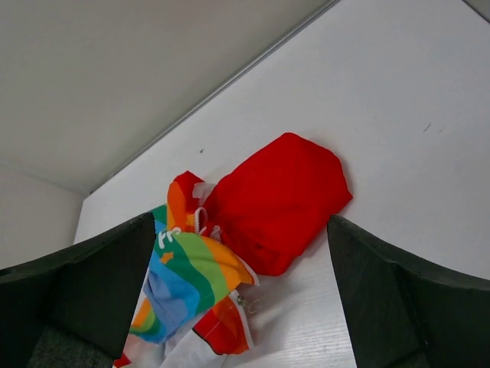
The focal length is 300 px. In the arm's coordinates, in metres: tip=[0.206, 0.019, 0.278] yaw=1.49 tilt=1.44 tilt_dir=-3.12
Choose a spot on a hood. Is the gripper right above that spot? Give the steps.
Hood: pixel (279, 200)
Going straight down, the gripper lands at: (400, 296)
Error right in the image ≈ -0.124 m
Error up in the image ≈ 0.140 m
Image right, in the arm's axes = (cos(yaw), sin(yaw)) = (cos(1.49), sin(1.49)) = (0.081, 0.997)
Image up, in the arm's axes = (-sin(yaw), cos(yaw)) = (-0.997, 0.081)
Move = error right × image right + error up × image up = -0.124 × (0.081, 0.997) + 0.140 × (-0.997, 0.081) = (-0.150, -0.112) m
Goal = tip + move = (0.206, 0.019) + (-0.150, -0.112) = (0.056, -0.093) m
Length of the move = √((-0.150)² + (-0.112)²) = 0.187 m
Lined up (within 0.02 m)? 0.187 ≥ 0.02, so no
